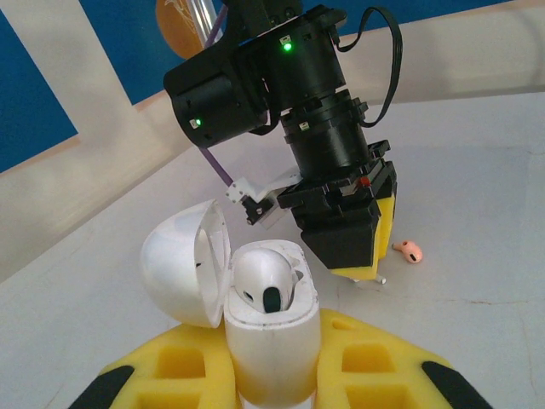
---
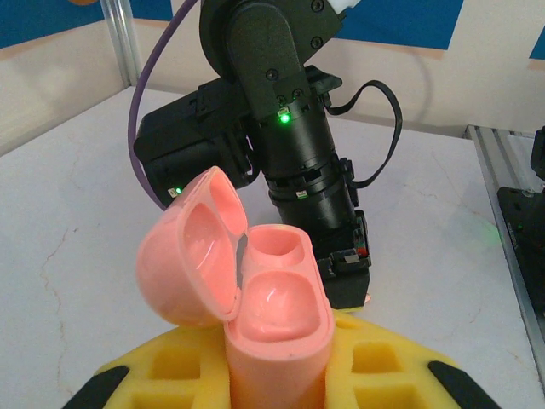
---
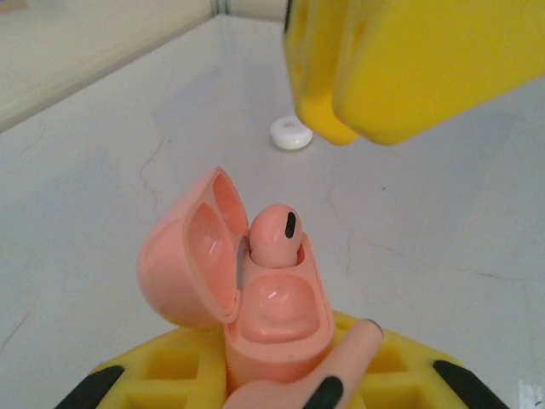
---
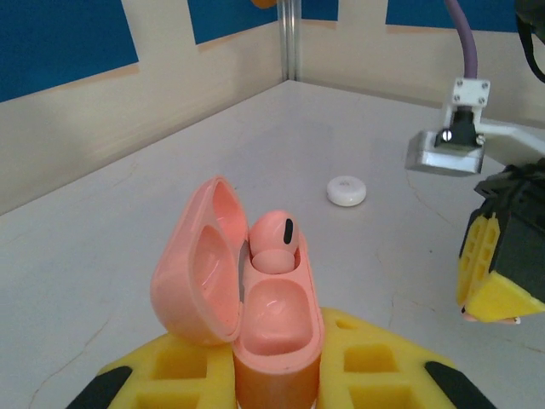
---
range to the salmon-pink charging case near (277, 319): 3.1 in
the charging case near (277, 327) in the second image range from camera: 2.6 in
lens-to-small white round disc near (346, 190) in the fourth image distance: 16.3 in
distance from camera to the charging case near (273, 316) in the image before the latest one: 2.8 in
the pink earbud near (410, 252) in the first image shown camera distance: 11.8 in
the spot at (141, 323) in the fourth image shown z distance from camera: 12.0 in
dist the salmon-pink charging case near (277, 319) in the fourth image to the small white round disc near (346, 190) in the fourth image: 13.8 in
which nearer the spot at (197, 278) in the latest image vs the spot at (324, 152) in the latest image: the spot at (197, 278) in the latest image
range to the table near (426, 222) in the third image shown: 11.8 in
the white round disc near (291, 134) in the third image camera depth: 14.7 in
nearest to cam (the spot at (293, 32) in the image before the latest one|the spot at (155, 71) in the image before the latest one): the spot at (293, 32) in the image before the latest one
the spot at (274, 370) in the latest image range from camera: 2.6 in
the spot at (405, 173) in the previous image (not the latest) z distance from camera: 13.7 in
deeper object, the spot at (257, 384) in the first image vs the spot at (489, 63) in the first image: the spot at (489, 63) in the first image
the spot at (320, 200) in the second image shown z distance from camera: 9.3 in
